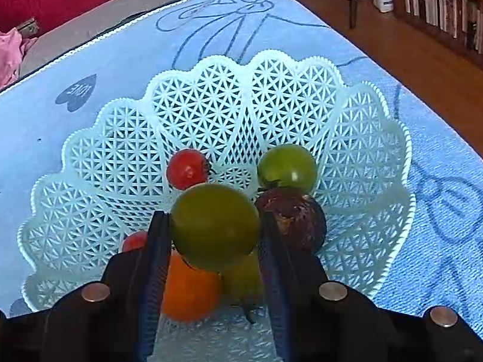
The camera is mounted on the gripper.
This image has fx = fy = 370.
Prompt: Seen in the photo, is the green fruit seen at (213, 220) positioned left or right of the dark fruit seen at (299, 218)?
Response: Left

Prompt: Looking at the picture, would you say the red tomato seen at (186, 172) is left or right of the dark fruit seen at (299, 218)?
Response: Left

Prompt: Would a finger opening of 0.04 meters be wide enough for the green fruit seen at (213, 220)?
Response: Yes

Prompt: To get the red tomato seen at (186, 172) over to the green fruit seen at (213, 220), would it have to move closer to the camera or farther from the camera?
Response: Closer

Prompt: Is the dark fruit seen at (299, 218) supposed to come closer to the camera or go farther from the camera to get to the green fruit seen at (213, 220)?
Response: Closer

